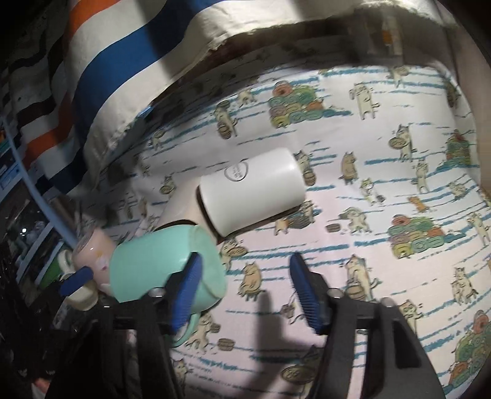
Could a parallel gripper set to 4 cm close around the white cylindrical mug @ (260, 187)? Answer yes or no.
No.

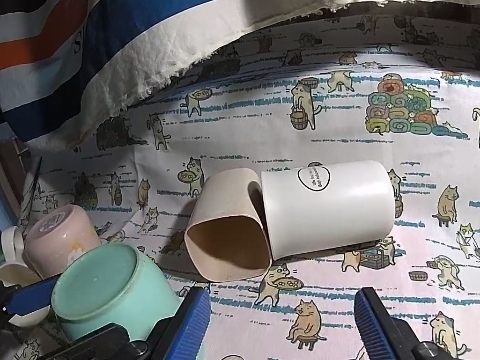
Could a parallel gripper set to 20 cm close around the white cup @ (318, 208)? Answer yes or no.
Yes.

